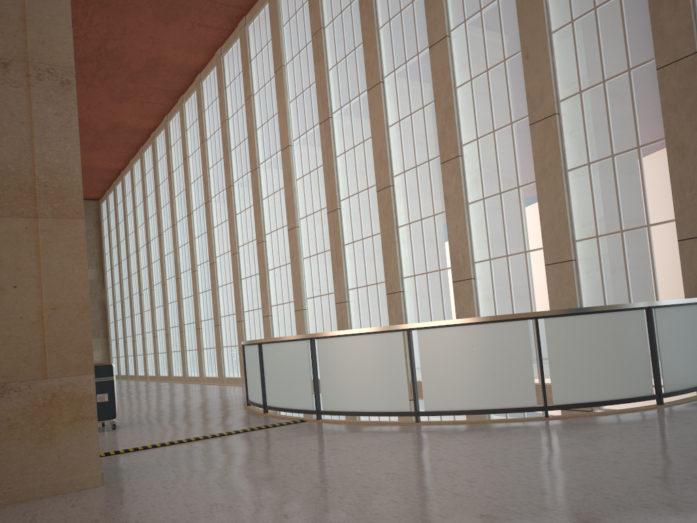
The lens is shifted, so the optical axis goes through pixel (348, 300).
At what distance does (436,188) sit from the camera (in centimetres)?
1811

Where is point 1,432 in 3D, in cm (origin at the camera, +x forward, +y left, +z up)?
(730, 421, -159)

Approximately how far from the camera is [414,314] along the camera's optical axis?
1924cm

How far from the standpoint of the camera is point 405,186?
1931 centimetres

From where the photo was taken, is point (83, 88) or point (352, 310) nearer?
point (352, 310)

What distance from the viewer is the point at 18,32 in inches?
310

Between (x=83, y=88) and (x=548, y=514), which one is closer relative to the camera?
(x=548, y=514)

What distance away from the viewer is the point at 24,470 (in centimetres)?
740

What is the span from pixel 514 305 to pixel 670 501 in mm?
10901

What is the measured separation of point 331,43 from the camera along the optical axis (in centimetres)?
2272

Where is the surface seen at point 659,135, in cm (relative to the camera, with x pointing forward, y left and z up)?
(1234, -636, 338)

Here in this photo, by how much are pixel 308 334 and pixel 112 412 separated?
17.0ft

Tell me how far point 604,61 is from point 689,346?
6.63 meters

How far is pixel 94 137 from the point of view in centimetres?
4272

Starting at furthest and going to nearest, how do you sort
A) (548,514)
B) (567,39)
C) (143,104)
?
(143,104) > (567,39) > (548,514)

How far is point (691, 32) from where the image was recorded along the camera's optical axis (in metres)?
11.6

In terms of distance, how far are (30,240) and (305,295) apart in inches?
693

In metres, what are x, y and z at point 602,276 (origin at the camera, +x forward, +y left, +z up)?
(13.53, -5.71, 0.56)

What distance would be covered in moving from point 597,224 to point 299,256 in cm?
1401

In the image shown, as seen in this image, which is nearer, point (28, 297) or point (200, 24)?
point (28, 297)

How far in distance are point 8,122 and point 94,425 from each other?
4048mm

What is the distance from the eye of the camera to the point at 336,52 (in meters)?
22.4

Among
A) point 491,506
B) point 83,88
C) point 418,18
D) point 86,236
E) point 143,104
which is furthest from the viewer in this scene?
point 86,236
